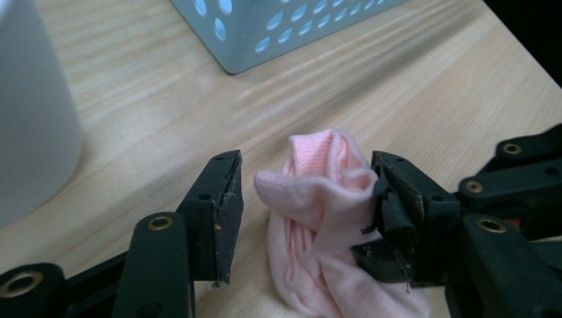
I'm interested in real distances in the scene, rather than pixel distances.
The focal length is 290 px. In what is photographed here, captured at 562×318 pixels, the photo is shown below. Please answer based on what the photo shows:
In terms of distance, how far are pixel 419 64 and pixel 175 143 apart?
18.6 cm

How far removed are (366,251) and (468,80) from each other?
21.4 cm

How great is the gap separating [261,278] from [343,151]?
0.064 m

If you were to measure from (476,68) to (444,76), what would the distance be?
0.048 metres

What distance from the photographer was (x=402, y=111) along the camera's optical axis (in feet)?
0.621

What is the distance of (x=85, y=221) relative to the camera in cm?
10.5

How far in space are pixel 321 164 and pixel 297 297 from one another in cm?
4.6

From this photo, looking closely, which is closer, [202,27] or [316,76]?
[202,27]

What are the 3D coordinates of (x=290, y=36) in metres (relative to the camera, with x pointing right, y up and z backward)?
(0.005, 0.063, -0.148)

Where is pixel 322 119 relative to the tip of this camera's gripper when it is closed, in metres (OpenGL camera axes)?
(0.014, 0.030, -0.048)

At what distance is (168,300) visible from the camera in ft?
0.159

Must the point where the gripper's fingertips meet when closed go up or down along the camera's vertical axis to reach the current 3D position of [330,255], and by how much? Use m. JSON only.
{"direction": "down", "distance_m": 0.024}

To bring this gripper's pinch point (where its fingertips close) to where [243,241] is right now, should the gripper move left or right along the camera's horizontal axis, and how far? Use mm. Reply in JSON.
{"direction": "left", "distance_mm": 26}

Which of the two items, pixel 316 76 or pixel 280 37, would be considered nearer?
pixel 280 37

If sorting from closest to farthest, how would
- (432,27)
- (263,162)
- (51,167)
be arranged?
(51,167) < (263,162) < (432,27)

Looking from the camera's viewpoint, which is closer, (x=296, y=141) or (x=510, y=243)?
(x=510, y=243)

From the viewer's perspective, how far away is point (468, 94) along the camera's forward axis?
0.740ft

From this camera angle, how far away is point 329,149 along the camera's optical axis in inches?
3.98

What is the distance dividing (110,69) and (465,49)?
0.272 m

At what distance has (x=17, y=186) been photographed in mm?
79

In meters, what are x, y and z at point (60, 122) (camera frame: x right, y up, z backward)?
(-0.062, 0.010, -0.081)

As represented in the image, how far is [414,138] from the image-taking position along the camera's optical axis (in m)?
0.185

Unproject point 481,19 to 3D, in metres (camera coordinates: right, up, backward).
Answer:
(0.197, 0.138, -0.280)

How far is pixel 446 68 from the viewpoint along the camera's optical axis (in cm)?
22.7

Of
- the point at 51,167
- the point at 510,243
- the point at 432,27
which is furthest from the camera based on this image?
the point at 432,27

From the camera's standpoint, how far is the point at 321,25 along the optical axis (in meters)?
0.162

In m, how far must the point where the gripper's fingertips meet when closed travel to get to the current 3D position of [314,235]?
0.024
